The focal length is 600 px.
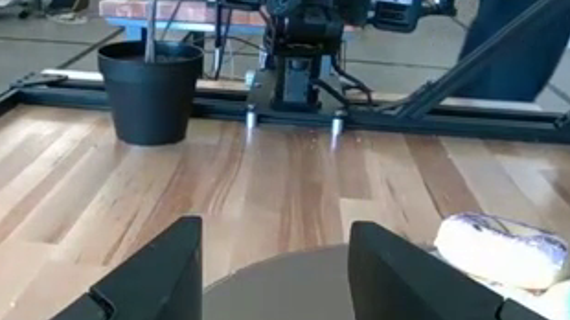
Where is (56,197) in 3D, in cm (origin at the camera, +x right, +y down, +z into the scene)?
(-21.7, 3.6, 54.7)

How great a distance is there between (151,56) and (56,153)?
0.15 meters

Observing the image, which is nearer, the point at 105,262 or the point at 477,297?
the point at 477,297

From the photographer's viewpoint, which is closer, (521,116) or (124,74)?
(124,74)

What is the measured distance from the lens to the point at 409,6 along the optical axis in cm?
56.8

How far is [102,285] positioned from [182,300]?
1.1 centimetres

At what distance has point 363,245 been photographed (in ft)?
0.33

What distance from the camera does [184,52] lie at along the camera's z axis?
0.71 meters

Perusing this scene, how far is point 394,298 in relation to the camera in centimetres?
8.7

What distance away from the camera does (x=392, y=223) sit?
54.3 cm

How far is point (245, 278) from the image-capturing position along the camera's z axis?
17.59 inches

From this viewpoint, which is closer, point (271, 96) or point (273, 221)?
point (273, 221)

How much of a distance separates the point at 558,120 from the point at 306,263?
0.48 m

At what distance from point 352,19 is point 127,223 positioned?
28.2 cm

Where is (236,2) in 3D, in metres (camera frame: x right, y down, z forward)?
(-0.049, -0.155, 0.581)

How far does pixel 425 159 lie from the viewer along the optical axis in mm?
698

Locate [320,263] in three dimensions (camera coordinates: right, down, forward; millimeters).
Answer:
(27, 81, 470)

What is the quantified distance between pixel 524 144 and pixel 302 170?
0.31m

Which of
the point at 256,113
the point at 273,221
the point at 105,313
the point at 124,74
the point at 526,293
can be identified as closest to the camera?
the point at 105,313

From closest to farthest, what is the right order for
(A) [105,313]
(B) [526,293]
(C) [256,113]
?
(A) [105,313]
(B) [526,293]
(C) [256,113]

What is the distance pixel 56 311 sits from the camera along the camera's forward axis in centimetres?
39.3

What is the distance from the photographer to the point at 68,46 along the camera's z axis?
13.221 feet

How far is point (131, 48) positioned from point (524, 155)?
19.39 inches
